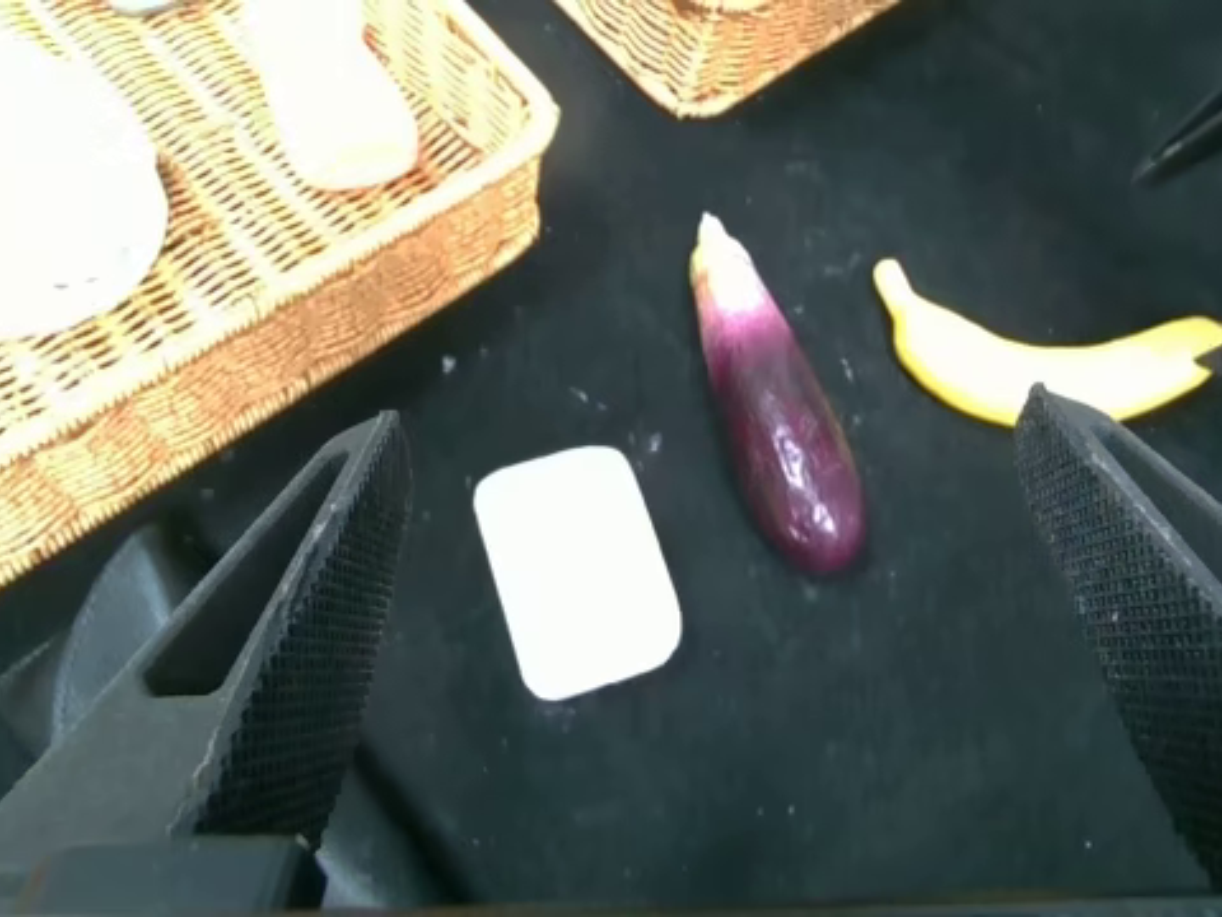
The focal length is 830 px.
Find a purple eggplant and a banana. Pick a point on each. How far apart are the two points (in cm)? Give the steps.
Purple eggplant: pixel (782, 431), depth ~ 31.7 cm
Banana: pixel (1129, 373), depth ~ 37.4 cm
Difference in the image plane ~ 17.1 cm
Depth difference = 37.4 - 31.7 = 5.7 cm
Total distance = sqrt(difference in the image plane**2 + depth difference**2) = sqrt(17.1**2 + 5.7**2) = 18.0 cm
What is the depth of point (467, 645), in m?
0.297
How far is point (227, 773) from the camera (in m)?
0.071
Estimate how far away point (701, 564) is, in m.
0.326
